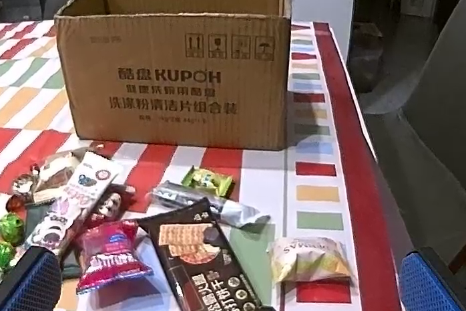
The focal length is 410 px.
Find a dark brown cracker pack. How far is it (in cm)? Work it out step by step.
Pixel: (211, 271)
Endpoints: (169, 288), (238, 258)
Size in pixels = sqrt((238 - 169)^2 + (288 - 258)^2) = 75 px
Physical size ≈ 5.3 cm
Distance = focal length * physical size / size in pixels = 410 * 5.3 / 75 = 29.0 cm
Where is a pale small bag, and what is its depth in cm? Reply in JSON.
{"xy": [308, 258], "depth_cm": 27.9}
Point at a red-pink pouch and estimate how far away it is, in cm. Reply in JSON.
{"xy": [111, 255], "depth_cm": 27.7}
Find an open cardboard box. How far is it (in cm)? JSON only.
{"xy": [178, 81], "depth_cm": 39.3}
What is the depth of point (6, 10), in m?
1.816
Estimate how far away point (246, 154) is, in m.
0.427
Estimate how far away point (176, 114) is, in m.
0.417
